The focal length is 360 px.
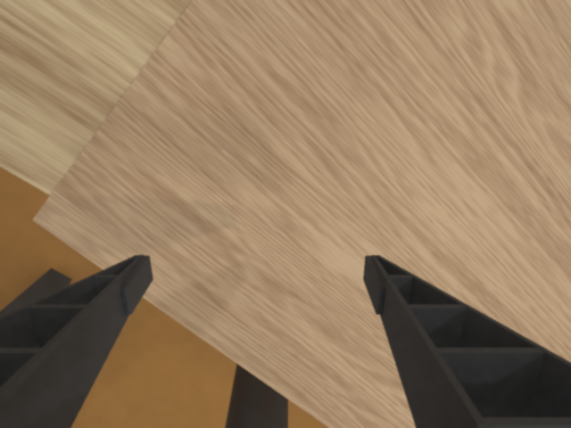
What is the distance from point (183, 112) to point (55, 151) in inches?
2.73

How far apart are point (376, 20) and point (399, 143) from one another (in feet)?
0.181

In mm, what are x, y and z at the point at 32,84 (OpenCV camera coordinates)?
(-118, -61, 170)

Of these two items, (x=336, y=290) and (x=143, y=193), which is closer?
(x=143, y=193)

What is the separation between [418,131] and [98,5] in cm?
15.4

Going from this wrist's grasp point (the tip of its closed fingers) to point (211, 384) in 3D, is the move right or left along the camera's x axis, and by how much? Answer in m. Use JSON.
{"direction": "left", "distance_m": 0.294}

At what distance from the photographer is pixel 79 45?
0.536 feet

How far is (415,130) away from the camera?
0.572ft

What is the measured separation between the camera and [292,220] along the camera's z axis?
0.193 m

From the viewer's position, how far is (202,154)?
0.181 metres

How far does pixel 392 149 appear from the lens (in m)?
0.178

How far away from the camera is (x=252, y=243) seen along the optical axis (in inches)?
7.84

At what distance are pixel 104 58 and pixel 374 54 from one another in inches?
4.79

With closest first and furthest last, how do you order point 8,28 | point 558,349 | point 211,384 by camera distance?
point 8,28, point 558,349, point 211,384

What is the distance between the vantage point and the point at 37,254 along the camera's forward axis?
1.263 meters

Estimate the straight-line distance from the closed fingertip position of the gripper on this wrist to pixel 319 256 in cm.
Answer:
7.3

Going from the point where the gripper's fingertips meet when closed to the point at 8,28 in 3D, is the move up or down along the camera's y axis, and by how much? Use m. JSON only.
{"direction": "up", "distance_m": 0.102}

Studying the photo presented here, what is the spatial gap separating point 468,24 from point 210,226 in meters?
0.154

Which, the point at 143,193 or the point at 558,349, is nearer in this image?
the point at 143,193

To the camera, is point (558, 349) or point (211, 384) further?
point (211, 384)

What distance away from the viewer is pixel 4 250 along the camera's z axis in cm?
125.8

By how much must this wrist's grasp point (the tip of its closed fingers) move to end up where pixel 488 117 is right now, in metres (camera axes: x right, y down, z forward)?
(0.106, -0.065, 0.037)

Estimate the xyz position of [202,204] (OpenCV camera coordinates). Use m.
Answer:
(-0.043, -0.005, 0.191)

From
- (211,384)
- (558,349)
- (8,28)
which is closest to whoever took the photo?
(8,28)

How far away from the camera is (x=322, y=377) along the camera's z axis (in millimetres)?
236

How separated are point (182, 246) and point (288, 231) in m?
0.059

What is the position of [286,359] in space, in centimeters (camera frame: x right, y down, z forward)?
(0.1, 9.2, 23.1)
